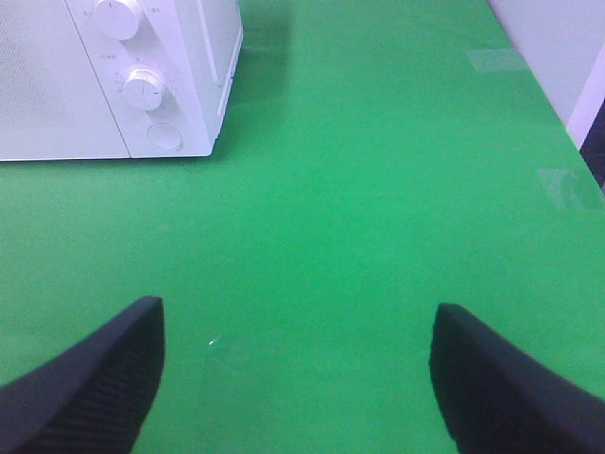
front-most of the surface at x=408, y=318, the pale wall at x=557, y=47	The surface at x=408, y=318
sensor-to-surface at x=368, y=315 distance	39.0 cm
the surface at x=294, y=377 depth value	35.9 cm
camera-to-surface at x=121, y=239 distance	46.8 cm
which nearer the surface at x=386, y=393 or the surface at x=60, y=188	The surface at x=386, y=393
